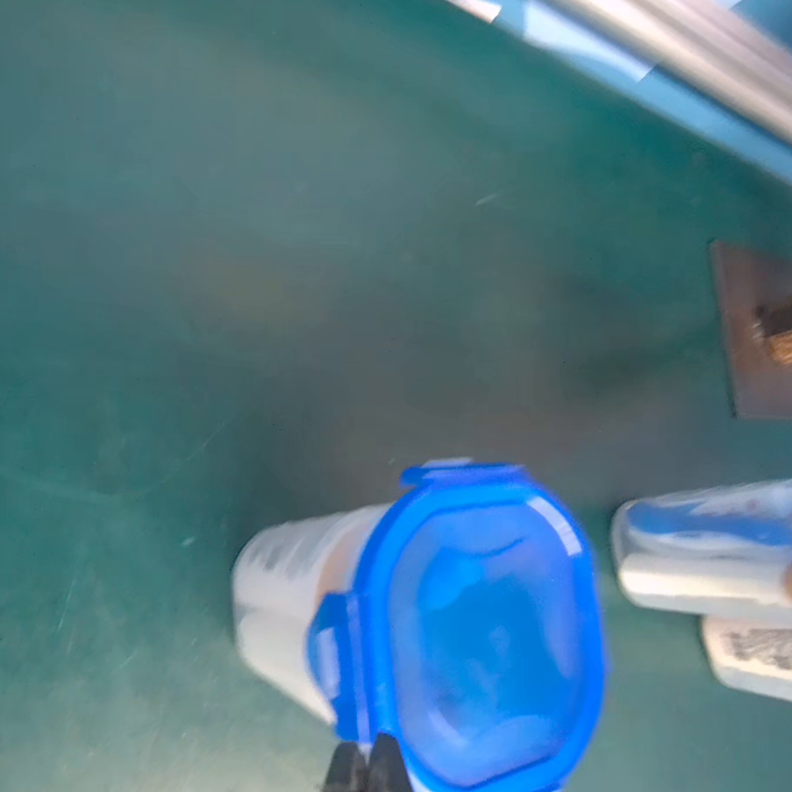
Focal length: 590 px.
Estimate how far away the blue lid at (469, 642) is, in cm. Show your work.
Real size ~ 8.4 cm
Endpoints: (374, 532), (574, 764)
Apparent size = sqrt((574 - 374)**2 + (764 - 532)**2) = 306 px
Distance = focal length * real size / apparent size = 590 * 8.4 / 306 = 16.2 cm
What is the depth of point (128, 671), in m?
0.244
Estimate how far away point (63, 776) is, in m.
0.228
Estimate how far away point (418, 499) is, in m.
0.154
